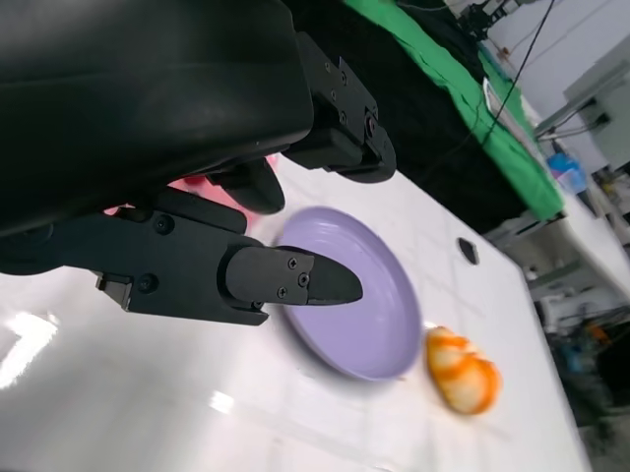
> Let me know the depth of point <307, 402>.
roughly 0.336m
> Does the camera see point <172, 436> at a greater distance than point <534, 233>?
nope
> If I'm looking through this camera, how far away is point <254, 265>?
roughly 0.110m
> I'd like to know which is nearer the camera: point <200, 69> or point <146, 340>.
point <200, 69>
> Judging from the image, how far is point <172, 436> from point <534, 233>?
roughly 1.138m
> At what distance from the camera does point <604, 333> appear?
roughly 2.679m
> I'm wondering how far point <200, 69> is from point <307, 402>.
roughly 0.321m
